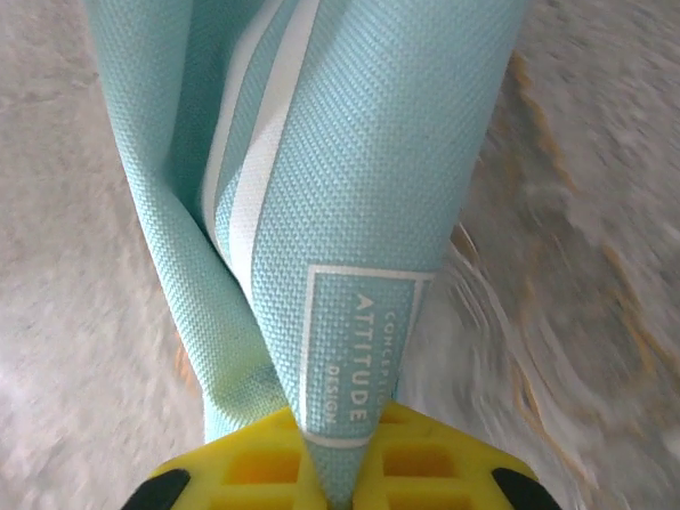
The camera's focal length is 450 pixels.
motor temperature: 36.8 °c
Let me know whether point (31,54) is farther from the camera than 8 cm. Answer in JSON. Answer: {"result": true}
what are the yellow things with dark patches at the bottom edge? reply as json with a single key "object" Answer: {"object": "gripper fingers"}
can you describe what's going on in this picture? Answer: a yellow gripper at the bottom of the view is pinching a piece of light blue woven fabric with white stripes and some printed lettering. behind it is a shiny grey stone-look surface with brownish veins. parts of the background look a bit blurry.
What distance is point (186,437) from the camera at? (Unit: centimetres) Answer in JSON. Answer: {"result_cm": 16.1}
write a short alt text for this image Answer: a robot's-eye view of pale blue striped fabric held in a yellow gripper above a marbled grey surface.
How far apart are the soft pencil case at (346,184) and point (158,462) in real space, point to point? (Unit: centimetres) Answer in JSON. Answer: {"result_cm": 14.9}
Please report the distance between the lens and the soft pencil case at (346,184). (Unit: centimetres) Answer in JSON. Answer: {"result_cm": 6.3}
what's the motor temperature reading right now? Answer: the motor temperature is 36.8 °c.
